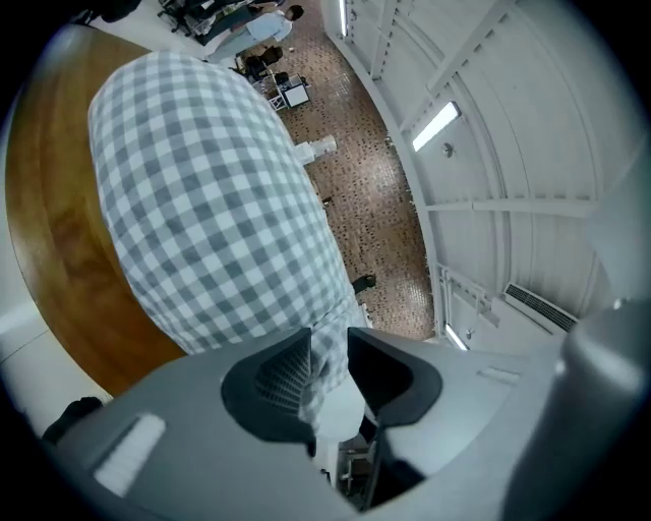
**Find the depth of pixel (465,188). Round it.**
Approximately 1.8 metres.

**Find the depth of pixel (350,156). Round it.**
Approximately 2.7 metres.

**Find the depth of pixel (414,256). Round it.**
Approximately 3.2 metres.

